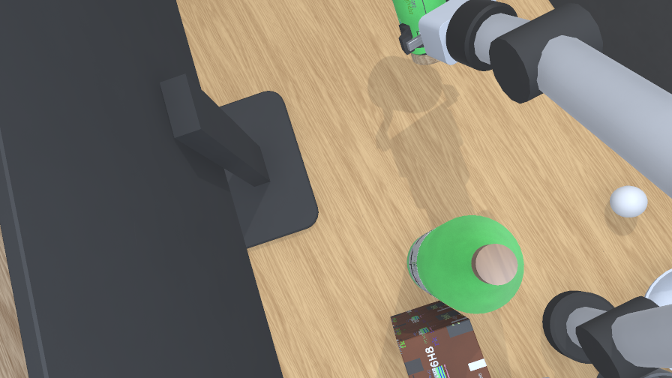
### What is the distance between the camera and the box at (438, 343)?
427 mm.

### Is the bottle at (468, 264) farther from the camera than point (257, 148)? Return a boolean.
false

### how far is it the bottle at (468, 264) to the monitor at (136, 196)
approx 248 mm

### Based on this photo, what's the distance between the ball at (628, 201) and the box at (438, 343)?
Estimated: 353 mm.

